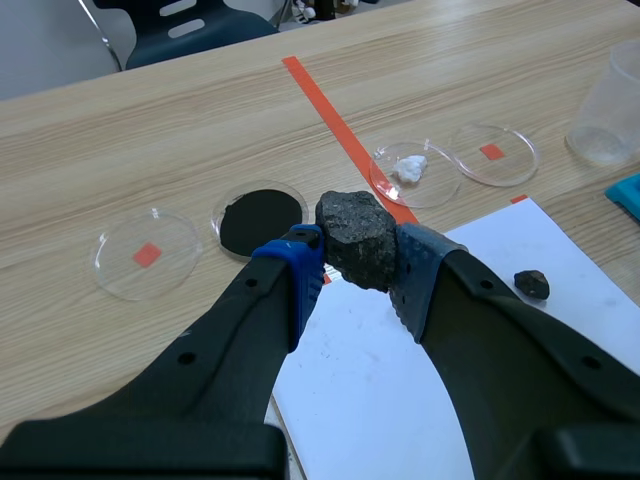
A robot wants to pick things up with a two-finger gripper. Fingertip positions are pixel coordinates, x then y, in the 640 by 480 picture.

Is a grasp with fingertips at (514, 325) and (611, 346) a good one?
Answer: No

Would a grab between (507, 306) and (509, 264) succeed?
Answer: No

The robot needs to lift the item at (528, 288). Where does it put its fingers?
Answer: [[527, 267], [530, 310]]

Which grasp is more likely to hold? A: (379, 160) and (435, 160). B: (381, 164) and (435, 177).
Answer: B

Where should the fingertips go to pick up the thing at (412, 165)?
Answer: [[383, 166], [433, 176]]

